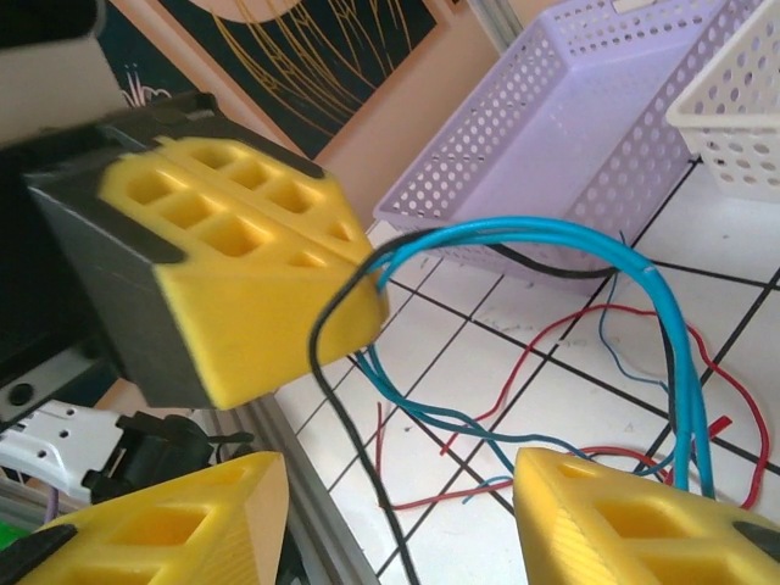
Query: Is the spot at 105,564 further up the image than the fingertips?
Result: No.
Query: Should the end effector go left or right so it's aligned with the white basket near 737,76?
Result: Right.
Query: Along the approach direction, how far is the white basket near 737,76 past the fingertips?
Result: I'd say 285 mm.
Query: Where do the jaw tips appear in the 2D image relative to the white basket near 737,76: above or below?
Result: In the 2D image, the jaw tips are below the white basket near 737,76.
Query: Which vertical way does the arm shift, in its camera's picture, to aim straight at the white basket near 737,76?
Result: Shift up, then it points at the white basket near 737,76.
